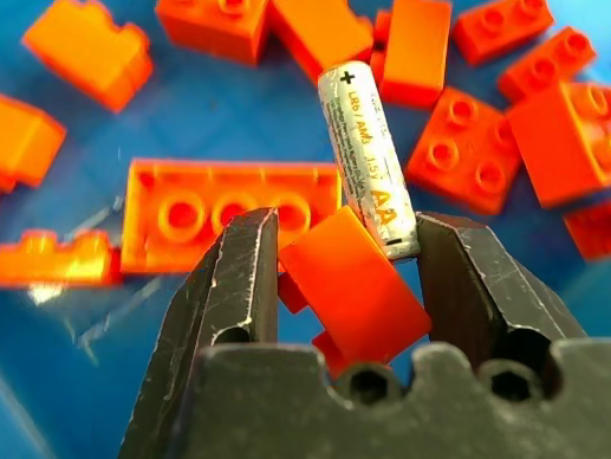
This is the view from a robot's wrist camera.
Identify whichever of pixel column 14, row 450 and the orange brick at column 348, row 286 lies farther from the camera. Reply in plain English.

Between pixel column 14, row 450 and the orange brick at column 348, row 286, the object deeper in the scene is pixel column 14, row 450.

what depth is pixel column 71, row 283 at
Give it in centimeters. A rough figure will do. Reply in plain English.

Looking through the camera, pixel column 71, row 283 is about 12 cm away.

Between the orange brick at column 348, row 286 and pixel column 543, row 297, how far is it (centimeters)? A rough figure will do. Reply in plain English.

The distance separating pixel column 543, row 297 and the orange brick at column 348, row 286 is roughly 4 cm.

